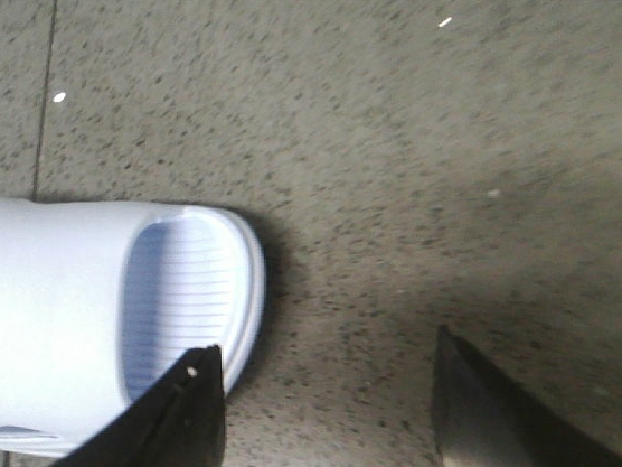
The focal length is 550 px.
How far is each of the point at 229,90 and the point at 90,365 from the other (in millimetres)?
139

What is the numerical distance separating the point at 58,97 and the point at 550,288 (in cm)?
24.3

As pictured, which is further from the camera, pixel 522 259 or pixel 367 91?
pixel 367 91

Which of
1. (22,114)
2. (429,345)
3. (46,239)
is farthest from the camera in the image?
(22,114)

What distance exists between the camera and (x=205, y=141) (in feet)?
0.846

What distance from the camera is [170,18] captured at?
27.9 centimetres

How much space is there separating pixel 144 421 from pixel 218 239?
0.433 feet

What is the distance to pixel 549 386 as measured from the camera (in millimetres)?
213

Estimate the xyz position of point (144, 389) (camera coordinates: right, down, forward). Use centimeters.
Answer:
(-6.2, 5.8, 20.7)

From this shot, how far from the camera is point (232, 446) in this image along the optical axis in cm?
22.2

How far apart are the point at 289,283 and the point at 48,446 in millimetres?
108

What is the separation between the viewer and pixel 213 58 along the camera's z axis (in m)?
0.270

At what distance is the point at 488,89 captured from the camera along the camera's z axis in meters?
0.248

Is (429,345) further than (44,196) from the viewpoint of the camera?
No

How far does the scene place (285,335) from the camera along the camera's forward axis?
0.755ft

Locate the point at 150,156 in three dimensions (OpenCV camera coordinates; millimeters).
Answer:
(-75, -36, 259)

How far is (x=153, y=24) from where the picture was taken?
0.279 m

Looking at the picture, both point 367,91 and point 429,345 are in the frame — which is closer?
point 429,345

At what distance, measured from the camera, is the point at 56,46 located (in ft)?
0.926

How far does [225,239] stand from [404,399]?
95 mm

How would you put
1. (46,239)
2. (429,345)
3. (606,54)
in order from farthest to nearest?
(606,54)
(429,345)
(46,239)

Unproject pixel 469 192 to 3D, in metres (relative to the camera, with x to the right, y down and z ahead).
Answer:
(0.068, -0.018, 0.237)

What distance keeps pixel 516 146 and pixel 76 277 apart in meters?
0.185
